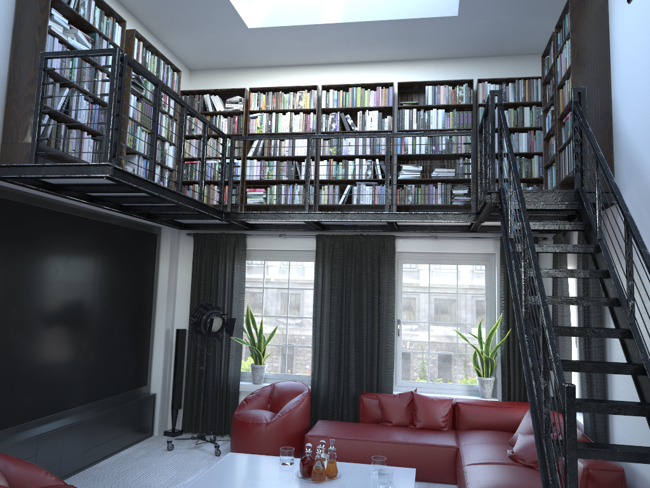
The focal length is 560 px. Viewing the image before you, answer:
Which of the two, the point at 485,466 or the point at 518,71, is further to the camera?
the point at 518,71

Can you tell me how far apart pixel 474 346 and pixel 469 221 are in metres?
1.56

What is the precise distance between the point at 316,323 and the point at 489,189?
2.85 metres

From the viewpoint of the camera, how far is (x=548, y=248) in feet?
12.5

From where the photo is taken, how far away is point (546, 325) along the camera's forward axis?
2.61 meters

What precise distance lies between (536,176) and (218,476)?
4354mm

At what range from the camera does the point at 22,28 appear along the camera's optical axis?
4.21 m

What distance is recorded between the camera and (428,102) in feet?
21.2

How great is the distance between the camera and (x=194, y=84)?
7.32 m

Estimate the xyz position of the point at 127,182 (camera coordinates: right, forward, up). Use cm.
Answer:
(-142, 405, 28)

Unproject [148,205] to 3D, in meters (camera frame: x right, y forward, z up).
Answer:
(-1.75, 5.58, 0.16)

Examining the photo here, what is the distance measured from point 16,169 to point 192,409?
3771mm

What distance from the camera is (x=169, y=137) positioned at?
6.13 metres

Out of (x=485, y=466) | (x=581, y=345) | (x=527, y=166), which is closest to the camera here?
(x=485, y=466)

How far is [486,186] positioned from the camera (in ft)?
16.4

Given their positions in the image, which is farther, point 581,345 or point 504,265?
point 504,265

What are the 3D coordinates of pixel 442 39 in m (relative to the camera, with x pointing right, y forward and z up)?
(1.31, 6.26, 2.02)

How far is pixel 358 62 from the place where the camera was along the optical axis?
22.8 ft

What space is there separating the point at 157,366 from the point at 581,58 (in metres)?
5.46

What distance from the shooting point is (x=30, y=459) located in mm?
4508

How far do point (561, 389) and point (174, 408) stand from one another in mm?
5218

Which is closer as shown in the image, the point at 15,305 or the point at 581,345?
the point at 15,305

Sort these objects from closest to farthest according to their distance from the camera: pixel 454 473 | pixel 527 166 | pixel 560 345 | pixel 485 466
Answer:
pixel 485 466, pixel 454 473, pixel 560 345, pixel 527 166
